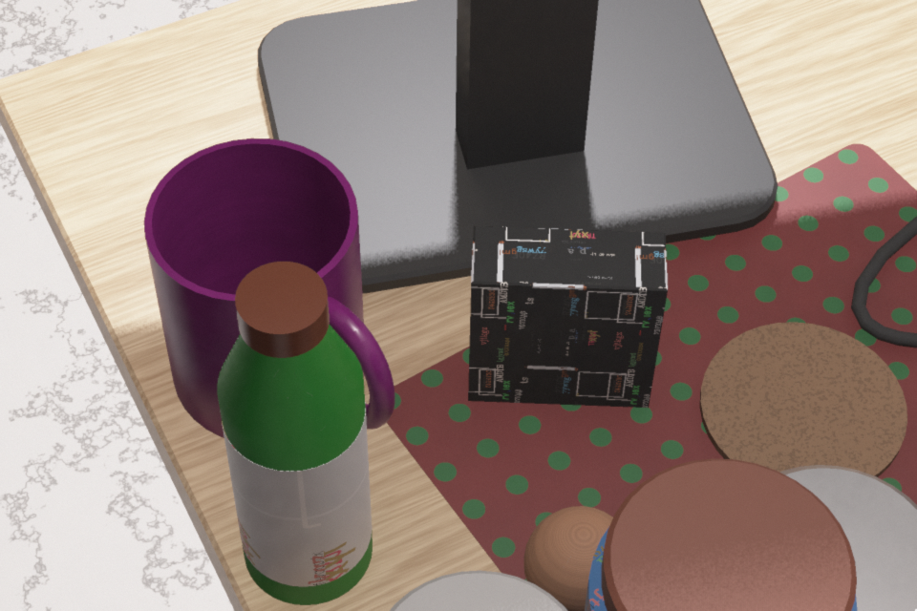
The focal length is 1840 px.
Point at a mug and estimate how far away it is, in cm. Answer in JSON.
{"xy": [243, 231], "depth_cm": 76.6}
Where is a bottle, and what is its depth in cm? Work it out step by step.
Position in the image: (296, 439)
Opposite edges: (224, 437), (366, 428)
Size in pixels = √((366 - 224)² + (437 - 428)²) = 142 px
Actual size ≈ 4.9 cm
Depth = focal length × actual size / size in pixels = 1840 × 4.9 / 142 = 63.5 cm
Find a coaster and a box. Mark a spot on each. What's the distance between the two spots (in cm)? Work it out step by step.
Coaster: at (802, 400), depth ≈ 76.6 cm
Box: at (565, 315), depth ≈ 71.8 cm
Offset across the image ≈ 10.8 cm
Depth offset = 76.6 - 71.8 = 4.8 cm
Distance = √(offset across the image² + depth offset²) = √(10.8² + 4.8²) = 11.8 cm
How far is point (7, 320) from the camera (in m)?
1.591
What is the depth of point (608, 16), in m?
0.896
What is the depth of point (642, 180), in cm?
83.1
